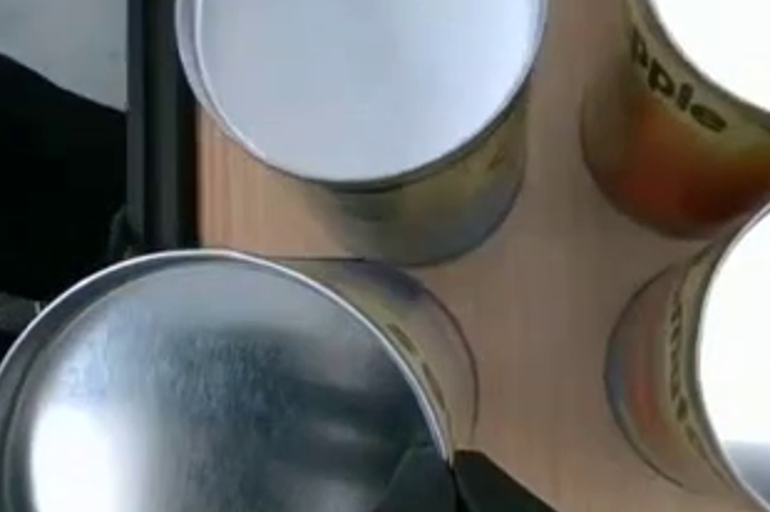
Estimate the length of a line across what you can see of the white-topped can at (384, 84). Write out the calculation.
Physical span ≈ 6.4 cm
Edges: (190, 84), (525, 84)
Span in pixels = 525 - 190 = 335 px
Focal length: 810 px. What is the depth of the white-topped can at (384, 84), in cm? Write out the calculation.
Distance from the camera = focal length * physical span / span in pixels = 810 * 6.4 / 335 = 15.5 cm
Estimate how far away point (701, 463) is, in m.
0.154
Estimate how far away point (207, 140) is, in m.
0.293
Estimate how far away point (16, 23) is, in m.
1.108
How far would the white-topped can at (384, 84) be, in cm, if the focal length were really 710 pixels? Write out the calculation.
Distance from the camera = focal length * physical span / span in pixels = 710 * 6.4 / 335 = 13.6 cm
